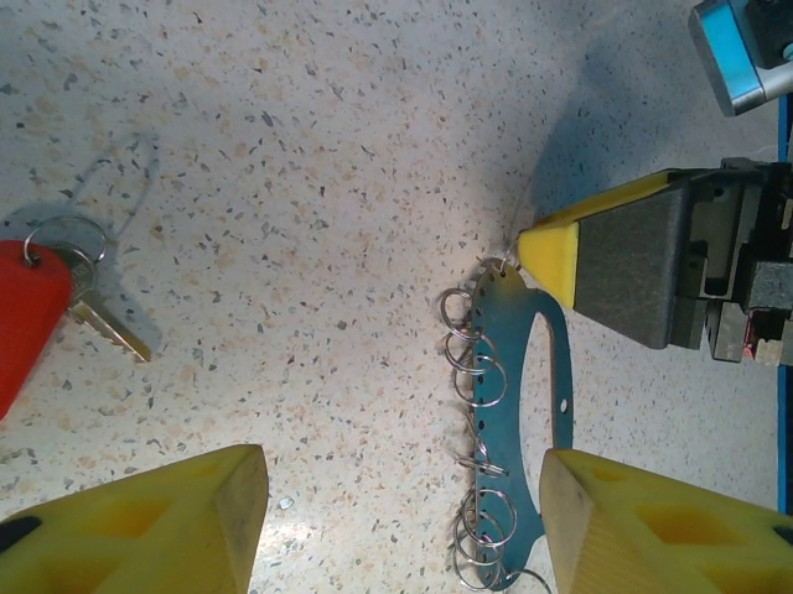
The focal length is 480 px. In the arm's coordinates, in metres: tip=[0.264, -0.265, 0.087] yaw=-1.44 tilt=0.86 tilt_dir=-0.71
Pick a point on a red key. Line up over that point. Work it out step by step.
Red key: at (34, 291)
Where the gripper would land: (245, 414)
Offset right in the picture ≈ -0.055 m
Offset up in the picture ≈ 0.035 m
Picture right, in the arm's axes = (cos(yaw), sin(yaw)) = (cos(-1.44), sin(-1.44)) = (0.130, -0.991)
Picture up, in the arm's axes = (-sin(yaw), cos(yaw)) = (0.991, 0.130)
Move = offset right × picture right + offset up × picture up = -0.055 × (0.130, -0.991) + 0.035 × (0.991, 0.130) = (0.028, 0.059) m
New position = tip + move = (0.264, -0.265) + (0.028, 0.059) = (0.292, -0.206) m
Length of the move = √(0.028² + 0.059²) = 0.065 m
Lined up already (within 0.02 m)? 0.065 ≥ 0.02, so no
